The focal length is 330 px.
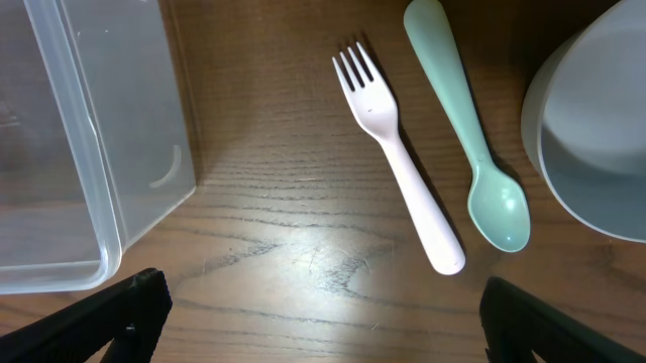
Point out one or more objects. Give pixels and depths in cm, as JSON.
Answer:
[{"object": "container", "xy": [82, 131], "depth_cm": 12.7}, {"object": "white bowl", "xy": [597, 131], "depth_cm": 18.8}, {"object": "mint green spoon", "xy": [469, 131], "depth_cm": 19.2}, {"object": "white fork", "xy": [398, 160], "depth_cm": 20.4}]

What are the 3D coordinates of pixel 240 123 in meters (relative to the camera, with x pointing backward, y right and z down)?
(-0.215, -0.052, -0.037)

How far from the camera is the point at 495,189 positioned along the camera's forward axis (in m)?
0.20

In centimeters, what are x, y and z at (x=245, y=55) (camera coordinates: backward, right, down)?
(-20.3, -4.6, -7.7)

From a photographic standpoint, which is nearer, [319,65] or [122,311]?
[122,311]

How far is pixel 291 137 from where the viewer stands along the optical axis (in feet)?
0.70

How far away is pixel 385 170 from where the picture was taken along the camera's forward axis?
0.696ft

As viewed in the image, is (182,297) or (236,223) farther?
(182,297)

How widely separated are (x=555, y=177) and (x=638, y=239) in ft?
0.14

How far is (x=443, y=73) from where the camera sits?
0.603 feet

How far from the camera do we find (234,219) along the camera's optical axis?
0.24 m

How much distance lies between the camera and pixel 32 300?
283 millimetres

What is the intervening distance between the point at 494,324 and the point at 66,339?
0.324ft

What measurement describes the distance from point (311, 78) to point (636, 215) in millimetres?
192

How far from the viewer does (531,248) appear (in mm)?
214

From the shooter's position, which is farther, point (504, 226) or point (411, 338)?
point (411, 338)

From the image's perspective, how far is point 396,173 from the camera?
207 millimetres

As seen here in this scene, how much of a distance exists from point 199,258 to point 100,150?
0.446 ft
